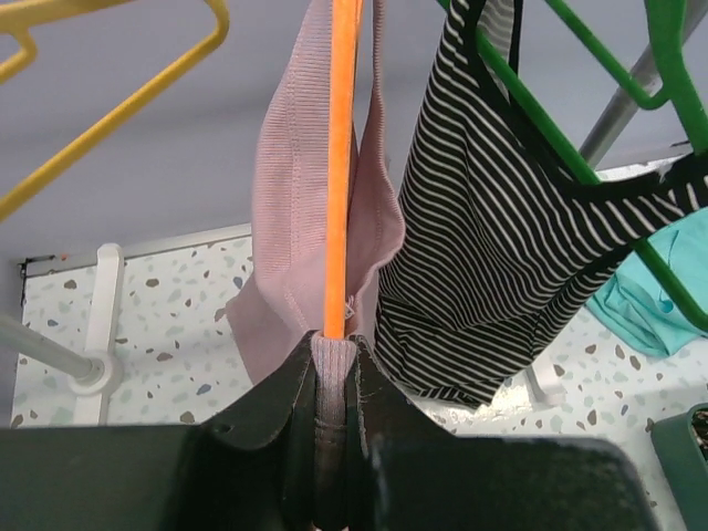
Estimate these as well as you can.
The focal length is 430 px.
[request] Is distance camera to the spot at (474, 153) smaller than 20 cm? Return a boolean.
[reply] False
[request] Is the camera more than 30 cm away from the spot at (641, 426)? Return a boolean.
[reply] True
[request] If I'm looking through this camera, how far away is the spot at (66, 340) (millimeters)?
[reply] 578 mm.
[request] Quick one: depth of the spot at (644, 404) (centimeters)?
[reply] 56.3 cm.
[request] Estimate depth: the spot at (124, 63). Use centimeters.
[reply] 41.9 cm.
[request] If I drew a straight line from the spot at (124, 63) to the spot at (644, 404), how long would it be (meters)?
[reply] 0.730 m.
